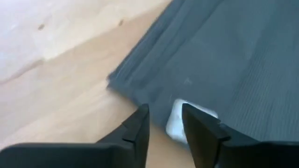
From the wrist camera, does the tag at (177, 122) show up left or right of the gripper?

right

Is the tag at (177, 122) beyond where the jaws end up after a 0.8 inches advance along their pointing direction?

yes

